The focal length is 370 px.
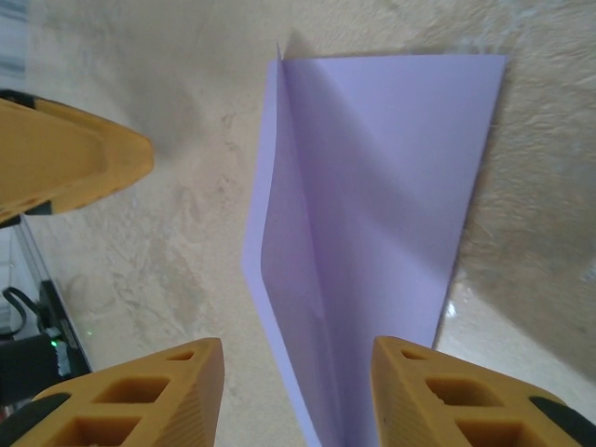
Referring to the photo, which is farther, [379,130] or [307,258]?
[307,258]

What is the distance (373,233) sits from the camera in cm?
12.9

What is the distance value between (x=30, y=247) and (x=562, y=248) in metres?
0.610

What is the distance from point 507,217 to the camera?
10.0 cm

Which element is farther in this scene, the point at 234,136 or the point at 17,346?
the point at 17,346

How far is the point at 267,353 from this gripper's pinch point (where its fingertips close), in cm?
8.8

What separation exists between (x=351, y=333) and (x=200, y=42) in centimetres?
16.2

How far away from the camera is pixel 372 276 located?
0.131 m

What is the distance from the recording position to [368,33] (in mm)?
123

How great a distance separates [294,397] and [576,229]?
125 millimetres

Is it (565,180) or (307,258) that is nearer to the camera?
(565,180)

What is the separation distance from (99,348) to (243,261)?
25.6 cm

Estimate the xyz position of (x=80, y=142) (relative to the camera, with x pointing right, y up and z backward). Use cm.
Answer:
(-7.9, 2.9, -13.3)

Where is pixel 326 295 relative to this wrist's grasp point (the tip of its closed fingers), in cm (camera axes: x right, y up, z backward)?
(1.1, 0.4, -5.3)

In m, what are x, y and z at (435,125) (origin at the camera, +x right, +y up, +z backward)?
(0.042, 0.029, -0.111)

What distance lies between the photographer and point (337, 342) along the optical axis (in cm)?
14.4

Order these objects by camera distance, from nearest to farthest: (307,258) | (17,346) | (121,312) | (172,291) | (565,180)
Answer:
(565,180) → (307,258) → (172,291) → (121,312) → (17,346)

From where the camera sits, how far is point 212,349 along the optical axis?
3.26 inches

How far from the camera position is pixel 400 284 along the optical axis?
123mm

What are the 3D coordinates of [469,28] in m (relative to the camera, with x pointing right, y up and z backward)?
(0.049, 0.054, -0.102)

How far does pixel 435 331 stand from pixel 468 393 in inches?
1.83

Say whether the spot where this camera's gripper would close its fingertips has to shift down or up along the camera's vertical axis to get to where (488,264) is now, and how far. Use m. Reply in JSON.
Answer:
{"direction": "up", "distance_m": 0.022}

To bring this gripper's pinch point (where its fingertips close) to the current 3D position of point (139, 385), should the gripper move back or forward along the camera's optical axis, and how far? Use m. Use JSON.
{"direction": "back", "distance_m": 0.021}

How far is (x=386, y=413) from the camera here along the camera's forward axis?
0.081 metres

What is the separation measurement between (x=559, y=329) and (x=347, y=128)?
0.287ft

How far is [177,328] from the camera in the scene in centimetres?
23.5

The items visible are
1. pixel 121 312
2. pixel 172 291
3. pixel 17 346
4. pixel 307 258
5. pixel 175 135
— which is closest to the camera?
pixel 307 258
